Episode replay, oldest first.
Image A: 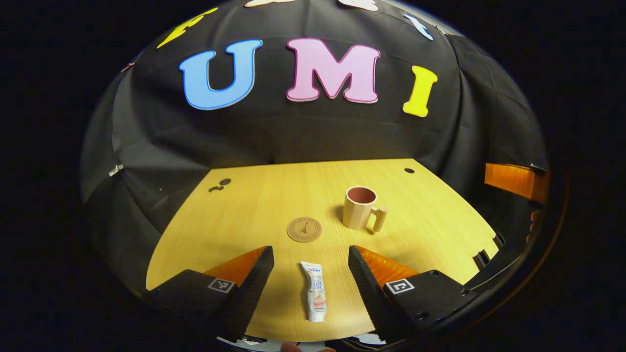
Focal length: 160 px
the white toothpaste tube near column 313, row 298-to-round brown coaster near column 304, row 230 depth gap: 17.3 cm
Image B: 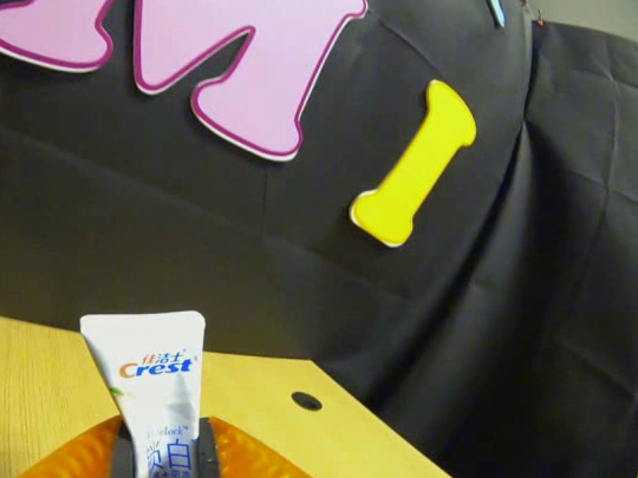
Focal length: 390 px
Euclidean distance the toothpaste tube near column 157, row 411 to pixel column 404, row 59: 56.3 cm
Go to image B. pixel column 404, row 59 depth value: 49.4 cm
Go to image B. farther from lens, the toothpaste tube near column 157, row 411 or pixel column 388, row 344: pixel column 388, row 344
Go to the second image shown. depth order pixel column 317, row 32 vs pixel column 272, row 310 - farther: pixel column 272, row 310
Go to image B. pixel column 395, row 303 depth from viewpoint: 73.8 cm
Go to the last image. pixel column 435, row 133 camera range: 58.8 cm
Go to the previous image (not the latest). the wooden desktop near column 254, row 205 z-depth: 46.4 cm
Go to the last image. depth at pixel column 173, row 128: 34.0 cm
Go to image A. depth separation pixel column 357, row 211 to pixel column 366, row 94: 15.2 cm
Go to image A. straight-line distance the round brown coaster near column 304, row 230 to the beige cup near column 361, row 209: 15.6 cm
